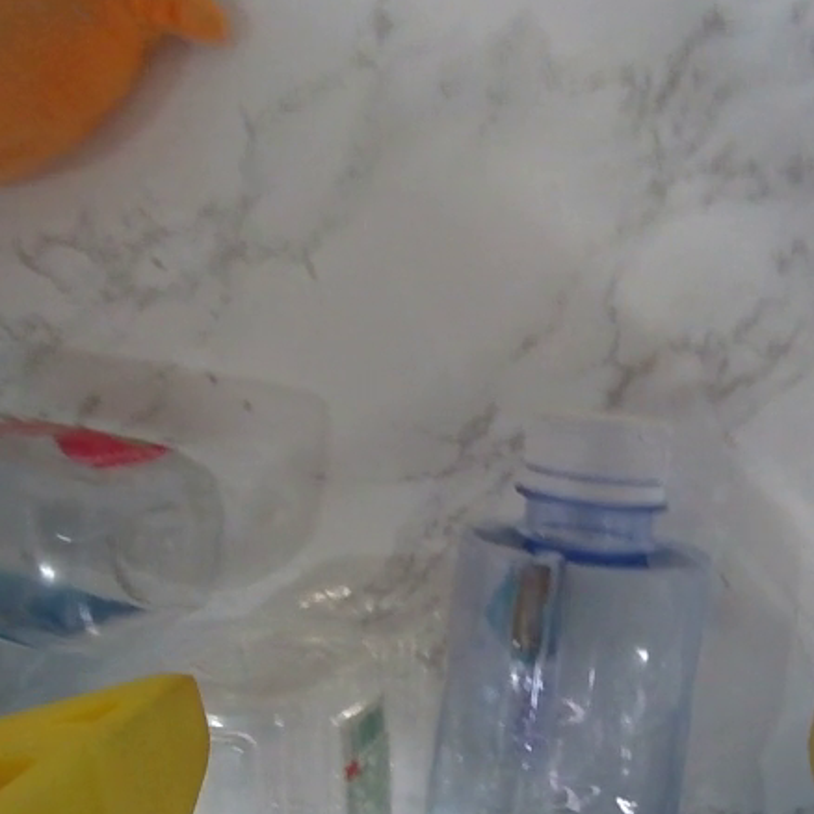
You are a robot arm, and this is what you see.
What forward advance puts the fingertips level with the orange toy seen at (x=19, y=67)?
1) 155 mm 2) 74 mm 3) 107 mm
1) 155 mm
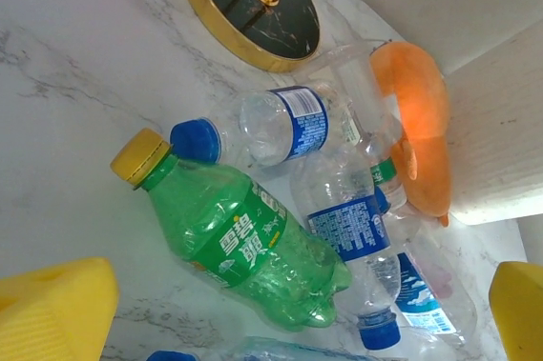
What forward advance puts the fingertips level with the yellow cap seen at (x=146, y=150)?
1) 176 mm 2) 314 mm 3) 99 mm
3) 99 mm
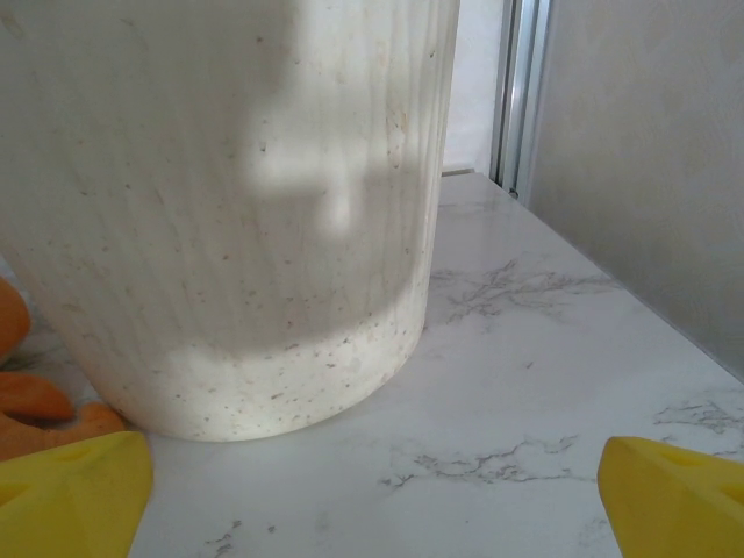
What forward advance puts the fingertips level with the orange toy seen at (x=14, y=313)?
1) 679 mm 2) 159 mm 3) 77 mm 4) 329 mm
2) 159 mm
